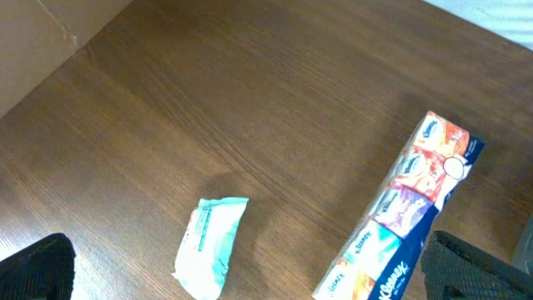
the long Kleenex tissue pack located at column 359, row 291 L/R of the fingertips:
right
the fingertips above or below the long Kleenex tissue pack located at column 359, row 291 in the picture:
above
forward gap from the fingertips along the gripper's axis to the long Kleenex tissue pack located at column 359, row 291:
169 mm
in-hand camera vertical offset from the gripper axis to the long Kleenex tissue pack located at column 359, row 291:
227 mm down
